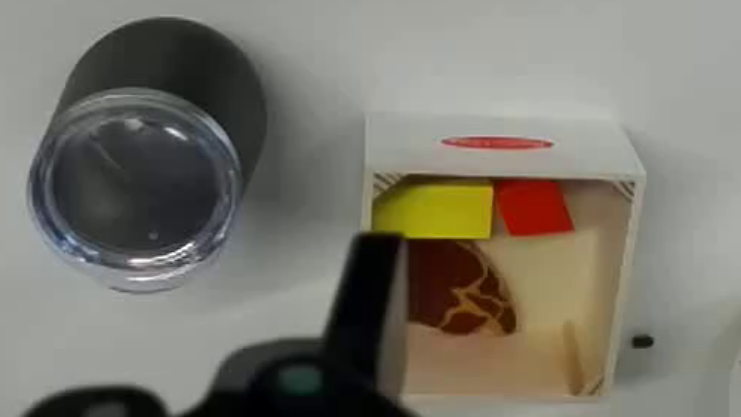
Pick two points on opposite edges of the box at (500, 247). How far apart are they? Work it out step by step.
Real span ≈ 14.7 cm
Endpoints: (496, 396), (505, 117)
Apparent span = √((505 − 496)² + (396 − 117)²) = 279 px
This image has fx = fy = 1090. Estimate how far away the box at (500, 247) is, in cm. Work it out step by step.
Distance = focal length × real span ÷ apparent span = 1090 × 14.7 ÷ 279 = 57.4 cm
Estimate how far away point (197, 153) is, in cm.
42.9
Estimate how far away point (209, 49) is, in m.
0.492
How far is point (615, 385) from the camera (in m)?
0.627
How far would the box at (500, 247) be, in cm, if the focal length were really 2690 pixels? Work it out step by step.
Distance = focal length × real span ÷ apparent span = 2690 × 14.7 ÷ 279 = 141.7 cm
